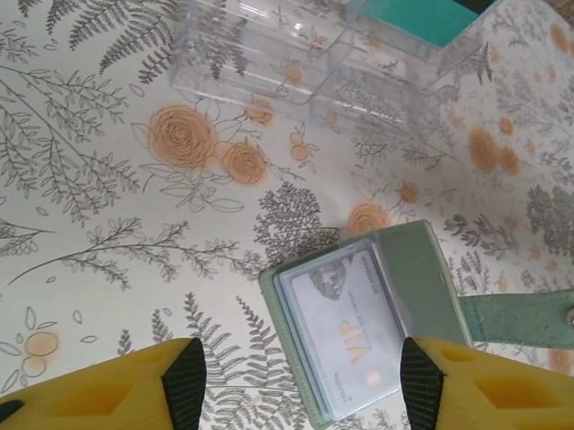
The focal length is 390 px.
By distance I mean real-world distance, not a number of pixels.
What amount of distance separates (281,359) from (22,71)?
0.696 feet

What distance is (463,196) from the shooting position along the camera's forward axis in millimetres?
348

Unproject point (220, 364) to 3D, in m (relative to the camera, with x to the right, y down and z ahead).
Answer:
(-0.038, 0.085, 0.220)

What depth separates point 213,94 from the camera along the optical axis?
24.7 cm

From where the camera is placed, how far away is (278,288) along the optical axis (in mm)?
239

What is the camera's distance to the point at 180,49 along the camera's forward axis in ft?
0.794

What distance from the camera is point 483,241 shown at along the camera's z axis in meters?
0.351

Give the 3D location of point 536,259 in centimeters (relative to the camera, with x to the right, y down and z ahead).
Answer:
(25.4, 4.6, 38.6)

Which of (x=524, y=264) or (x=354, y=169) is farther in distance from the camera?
(x=524, y=264)

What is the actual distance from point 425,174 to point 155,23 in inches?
9.22

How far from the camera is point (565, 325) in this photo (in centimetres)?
14.2

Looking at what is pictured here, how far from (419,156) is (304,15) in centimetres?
14.7

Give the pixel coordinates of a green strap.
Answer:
[527, 317]

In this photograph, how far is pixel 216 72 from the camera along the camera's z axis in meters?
0.251

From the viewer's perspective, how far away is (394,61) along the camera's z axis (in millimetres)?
335

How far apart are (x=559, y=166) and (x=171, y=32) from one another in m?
0.441

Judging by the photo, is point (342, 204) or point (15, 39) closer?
point (15, 39)

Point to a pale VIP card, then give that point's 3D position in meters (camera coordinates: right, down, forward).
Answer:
[347, 334], at (0.037, 0.074, 0.238)

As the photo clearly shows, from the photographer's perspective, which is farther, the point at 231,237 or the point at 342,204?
the point at 342,204

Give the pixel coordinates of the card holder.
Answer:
[427,272]
